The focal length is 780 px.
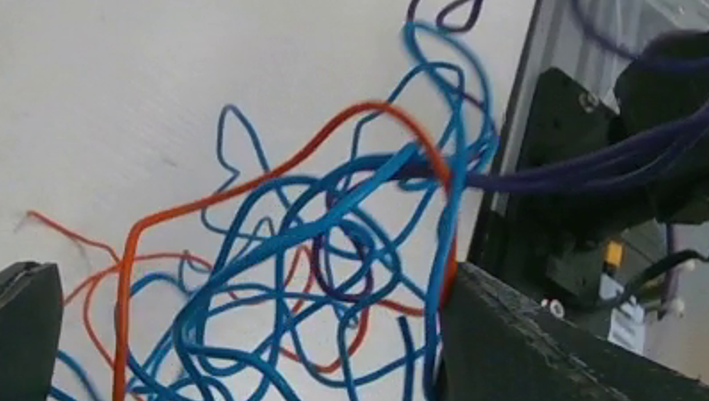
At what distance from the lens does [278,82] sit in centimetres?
40.8

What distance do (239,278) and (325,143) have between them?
96 mm

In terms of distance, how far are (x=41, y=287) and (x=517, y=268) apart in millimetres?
351

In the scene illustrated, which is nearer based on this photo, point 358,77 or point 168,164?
point 168,164

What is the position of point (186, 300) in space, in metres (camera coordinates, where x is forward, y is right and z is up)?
(0.333, -0.075, -0.044)

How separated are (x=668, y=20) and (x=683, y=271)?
0.773 feet

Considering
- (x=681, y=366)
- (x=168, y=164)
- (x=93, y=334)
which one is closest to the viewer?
(x=93, y=334)

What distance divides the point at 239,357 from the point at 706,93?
0.823 feet

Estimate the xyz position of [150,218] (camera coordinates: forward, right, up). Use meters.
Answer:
(0.338, -0.092, -0.008)

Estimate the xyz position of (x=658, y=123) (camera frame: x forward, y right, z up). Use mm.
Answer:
(396, 146, 38)

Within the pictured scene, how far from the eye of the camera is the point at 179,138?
0.362 m

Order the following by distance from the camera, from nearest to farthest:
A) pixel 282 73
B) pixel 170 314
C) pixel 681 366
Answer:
pixel 170 314, pixel 282 73, pixel 681 366

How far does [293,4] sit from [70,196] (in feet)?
0.594

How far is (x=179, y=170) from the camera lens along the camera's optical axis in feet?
1.165

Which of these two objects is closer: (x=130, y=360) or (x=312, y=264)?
(x=130, y=360)

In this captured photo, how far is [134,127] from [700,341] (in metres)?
0.385

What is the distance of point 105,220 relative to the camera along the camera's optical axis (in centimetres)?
32.6

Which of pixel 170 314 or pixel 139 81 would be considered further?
pixel 139 81

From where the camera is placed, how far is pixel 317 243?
0.369 m

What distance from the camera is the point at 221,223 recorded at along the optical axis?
14.10 inches

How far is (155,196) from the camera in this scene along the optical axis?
1.126 feet

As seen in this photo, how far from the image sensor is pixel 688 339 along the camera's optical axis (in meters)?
0.517

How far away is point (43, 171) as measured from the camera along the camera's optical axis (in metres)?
0.317
